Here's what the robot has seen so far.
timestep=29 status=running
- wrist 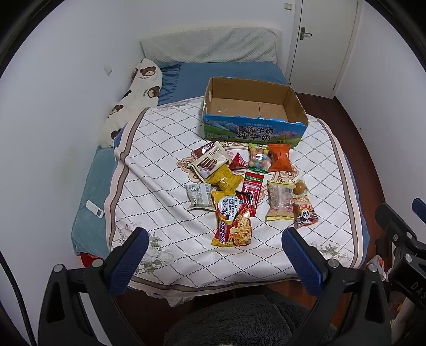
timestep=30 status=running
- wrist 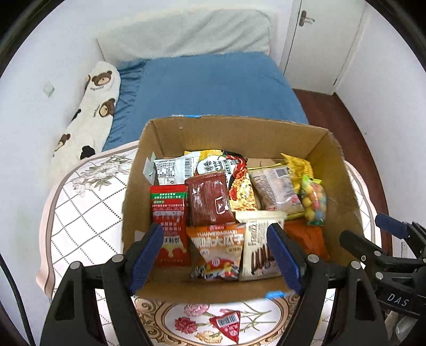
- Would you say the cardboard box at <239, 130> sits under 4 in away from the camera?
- Nope.
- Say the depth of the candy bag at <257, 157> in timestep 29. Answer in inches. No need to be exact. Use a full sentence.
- The range from the camera to the candy bag at <257, 157> in timestep 29 is 20 in.
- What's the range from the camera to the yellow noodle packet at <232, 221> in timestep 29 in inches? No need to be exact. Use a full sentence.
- Relative to the camera, the yellow noodle packet at <232, 221> in timestep 29 sits at a depth of 17 in.
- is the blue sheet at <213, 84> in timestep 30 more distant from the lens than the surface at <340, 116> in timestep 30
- Nope.
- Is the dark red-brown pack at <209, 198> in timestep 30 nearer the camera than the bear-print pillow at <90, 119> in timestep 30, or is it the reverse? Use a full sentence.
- For the dark red-brown pack at <209, 198> in timestep 30 versus the bear-print pillow at <90, 119> in timestep 30, closer to the camera is the dark red-brown pack.
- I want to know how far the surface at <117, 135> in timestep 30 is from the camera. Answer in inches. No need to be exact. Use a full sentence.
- Relative to the camera, the surface at <117, 135> in timestep 30 sits at a depth of 32 in.
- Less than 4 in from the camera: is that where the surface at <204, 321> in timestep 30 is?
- Nope.
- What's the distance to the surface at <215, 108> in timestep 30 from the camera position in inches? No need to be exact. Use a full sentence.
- From the lens, the surface at <215, 108> in timestep 30 is about 33 in away.
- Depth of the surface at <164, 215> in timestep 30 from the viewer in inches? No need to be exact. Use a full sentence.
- The camera is separated from the surface at <164, 215> in timestep 30 by 10 in.
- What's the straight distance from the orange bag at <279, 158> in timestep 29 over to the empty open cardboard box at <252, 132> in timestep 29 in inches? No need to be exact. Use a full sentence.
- The actual distance between the orange bag at <279, 158> in timestep 29 and the empty open cardboard box at <252, 132> in timestep 29 is close to 5 in.
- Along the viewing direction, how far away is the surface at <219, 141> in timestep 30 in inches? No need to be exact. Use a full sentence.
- The range from the camera to the surface at <219, 141> in timestep 30 is 12 in.
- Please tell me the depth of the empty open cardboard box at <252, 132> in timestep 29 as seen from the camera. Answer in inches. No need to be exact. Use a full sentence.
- The distance from the camera to the empty open cardboard box at <252, 132> in timestep 29 comes out to 19 in.
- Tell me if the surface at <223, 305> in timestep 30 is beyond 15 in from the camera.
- Nope.
